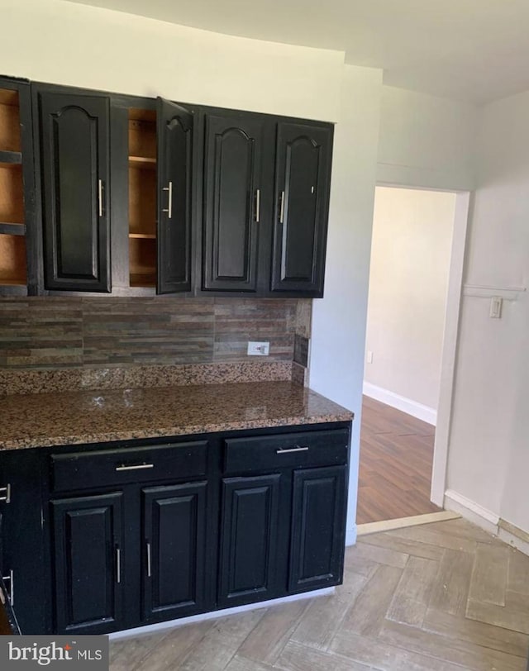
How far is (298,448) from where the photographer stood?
7.14 ft

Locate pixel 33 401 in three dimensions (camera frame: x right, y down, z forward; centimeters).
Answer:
(-101, 29, 222)

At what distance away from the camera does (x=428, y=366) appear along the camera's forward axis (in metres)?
5.26

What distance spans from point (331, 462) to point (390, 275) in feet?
13.3

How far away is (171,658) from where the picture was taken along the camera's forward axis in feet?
6.62

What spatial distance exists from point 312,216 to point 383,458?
2.55m

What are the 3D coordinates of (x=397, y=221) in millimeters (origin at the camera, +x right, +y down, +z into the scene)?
(1508, -1301, 5750)

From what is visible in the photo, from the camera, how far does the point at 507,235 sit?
2.94 metres

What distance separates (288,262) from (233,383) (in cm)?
72

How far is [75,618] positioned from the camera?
195cm

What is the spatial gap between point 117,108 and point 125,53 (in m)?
0.23

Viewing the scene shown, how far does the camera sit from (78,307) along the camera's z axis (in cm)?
237

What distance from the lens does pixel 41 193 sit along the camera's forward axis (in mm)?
2002

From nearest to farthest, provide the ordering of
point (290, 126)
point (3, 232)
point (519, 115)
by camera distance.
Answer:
1. point (3, 232)
2. point (290, 126)
3. point (519, 115)

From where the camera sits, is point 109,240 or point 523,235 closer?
point 109,240

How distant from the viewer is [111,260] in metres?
2.11

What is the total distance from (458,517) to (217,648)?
1.85m

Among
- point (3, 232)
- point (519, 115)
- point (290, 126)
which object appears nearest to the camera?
point (3, 232)

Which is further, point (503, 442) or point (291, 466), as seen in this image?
point (503, 442)

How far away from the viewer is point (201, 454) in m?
2.04

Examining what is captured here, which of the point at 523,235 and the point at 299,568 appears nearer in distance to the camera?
the point at 299,568

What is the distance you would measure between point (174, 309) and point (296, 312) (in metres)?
0.66

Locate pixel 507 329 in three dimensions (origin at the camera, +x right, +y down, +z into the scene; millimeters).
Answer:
(1409, -36, 2928)
